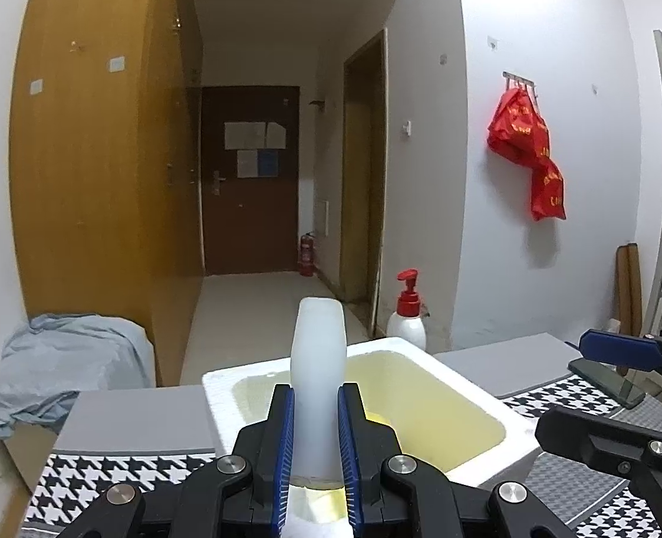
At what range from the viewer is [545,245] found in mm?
1592

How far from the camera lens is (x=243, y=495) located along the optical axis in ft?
0.23

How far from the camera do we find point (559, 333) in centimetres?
178.2

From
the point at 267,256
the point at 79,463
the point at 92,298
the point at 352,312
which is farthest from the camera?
the point at 267,256

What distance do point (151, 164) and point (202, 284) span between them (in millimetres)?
2315

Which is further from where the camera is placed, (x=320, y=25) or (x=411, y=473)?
(x=320, y=25)

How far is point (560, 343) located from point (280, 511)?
79.7 cm

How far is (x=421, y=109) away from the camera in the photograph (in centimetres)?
167.2

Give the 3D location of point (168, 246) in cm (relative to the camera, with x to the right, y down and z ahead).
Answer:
(-86.6, -13.0, 180.5)

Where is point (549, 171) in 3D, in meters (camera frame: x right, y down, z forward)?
(0.992, -0.459, 1.396)

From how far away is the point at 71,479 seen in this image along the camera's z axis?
28.0 centimetres

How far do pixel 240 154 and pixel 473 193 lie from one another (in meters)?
2.82

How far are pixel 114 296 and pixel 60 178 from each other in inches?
20.47

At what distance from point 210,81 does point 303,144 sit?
4.071ft

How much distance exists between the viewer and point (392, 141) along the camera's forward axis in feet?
6.66

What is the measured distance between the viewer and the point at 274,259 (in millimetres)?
3981

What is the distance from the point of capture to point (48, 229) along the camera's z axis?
1088mm

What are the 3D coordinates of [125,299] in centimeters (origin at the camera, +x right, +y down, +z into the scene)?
(-80.0, 10.8, 125.1)

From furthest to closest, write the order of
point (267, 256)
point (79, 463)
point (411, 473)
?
point (267, 256) → point (79, 463) → point (411, 473)

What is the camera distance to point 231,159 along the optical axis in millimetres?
3595

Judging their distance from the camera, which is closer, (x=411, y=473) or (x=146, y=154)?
(x=411, y=473)

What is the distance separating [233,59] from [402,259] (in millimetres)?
2925

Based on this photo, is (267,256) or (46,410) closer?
(46,410)
